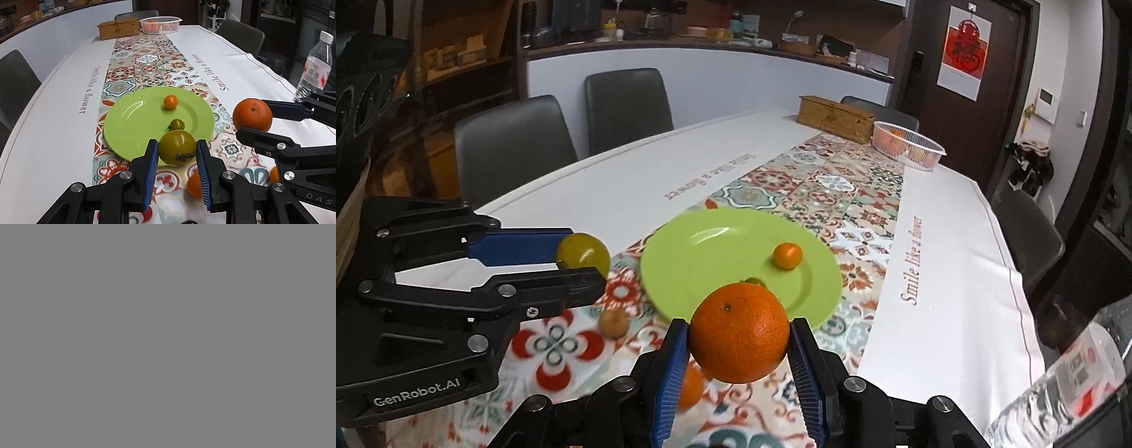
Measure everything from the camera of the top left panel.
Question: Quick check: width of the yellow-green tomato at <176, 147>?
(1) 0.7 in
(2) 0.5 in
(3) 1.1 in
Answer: (3) 1.1 in

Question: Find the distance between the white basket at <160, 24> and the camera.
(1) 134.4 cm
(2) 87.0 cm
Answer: (2) 87.0 cm

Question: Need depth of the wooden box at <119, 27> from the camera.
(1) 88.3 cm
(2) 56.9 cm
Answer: (1) 88.3 cm

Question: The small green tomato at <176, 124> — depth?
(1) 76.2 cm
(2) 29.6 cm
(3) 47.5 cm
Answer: (2) 29.6 cm

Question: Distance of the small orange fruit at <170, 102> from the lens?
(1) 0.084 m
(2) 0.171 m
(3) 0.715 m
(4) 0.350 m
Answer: (4) 0.350 m

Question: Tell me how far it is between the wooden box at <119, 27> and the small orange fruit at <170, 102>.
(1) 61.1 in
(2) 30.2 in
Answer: (2) 30.2 in

